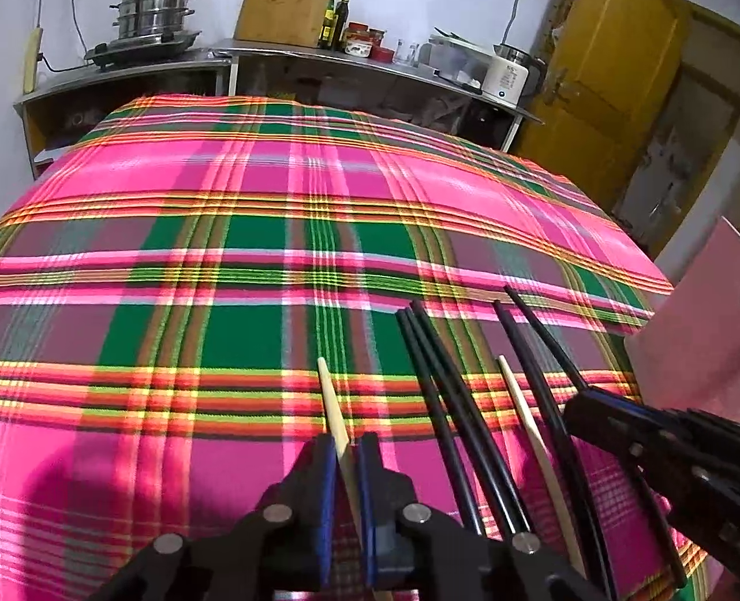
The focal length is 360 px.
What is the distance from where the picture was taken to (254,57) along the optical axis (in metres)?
1.020

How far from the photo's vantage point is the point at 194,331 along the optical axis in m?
0.141

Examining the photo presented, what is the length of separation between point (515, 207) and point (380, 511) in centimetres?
33.1

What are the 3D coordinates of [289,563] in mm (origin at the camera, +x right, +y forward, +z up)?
(-17, 61, -57)

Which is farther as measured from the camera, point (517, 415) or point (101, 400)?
point (517, 415)

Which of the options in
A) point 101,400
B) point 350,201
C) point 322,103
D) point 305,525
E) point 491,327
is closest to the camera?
point 305,525

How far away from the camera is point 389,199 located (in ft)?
0.844

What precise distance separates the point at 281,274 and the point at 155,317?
0.067 metres

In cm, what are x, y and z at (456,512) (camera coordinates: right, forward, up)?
(3.5, 11.5, -7.9)

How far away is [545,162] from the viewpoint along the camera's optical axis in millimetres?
1401

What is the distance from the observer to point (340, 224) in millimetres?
221

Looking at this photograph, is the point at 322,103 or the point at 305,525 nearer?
the point at 305,525

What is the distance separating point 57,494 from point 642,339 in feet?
1.189

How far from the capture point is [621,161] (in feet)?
4.883

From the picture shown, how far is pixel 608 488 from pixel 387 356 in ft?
0.461

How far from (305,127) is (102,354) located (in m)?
0.323

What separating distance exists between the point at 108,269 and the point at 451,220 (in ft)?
0.749

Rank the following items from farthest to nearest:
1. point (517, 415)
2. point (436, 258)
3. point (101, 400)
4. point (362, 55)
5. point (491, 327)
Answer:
1. point (362, 55)
2. point (436, 258)
3. point (491, 327)
4. point (517, 415)
5. point (101, 400)

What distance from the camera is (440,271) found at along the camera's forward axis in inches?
8.44

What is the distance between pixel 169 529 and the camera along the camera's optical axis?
0.273 feet

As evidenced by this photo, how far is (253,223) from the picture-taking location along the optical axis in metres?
0.203

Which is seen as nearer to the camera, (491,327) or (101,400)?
(101,400)

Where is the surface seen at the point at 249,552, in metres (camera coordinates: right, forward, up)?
(-0.025, 0.058, -0.053)
